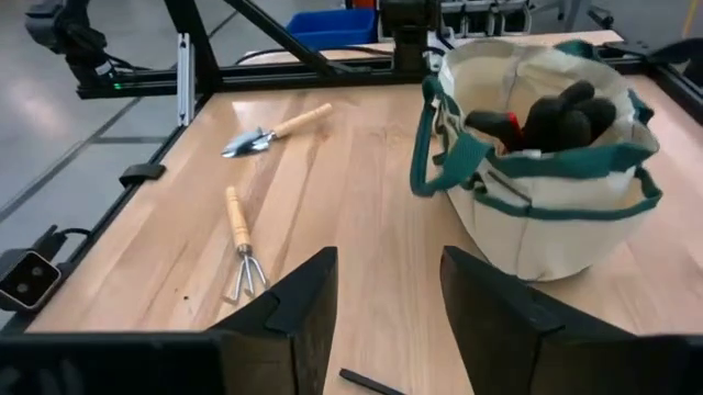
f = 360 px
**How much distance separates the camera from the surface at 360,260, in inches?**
~13.8in

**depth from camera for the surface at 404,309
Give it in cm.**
~30.9cm

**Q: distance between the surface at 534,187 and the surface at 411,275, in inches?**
~5.7in

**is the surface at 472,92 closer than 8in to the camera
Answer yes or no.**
No

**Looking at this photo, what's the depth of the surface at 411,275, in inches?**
~13.1in

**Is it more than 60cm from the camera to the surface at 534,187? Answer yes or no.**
No

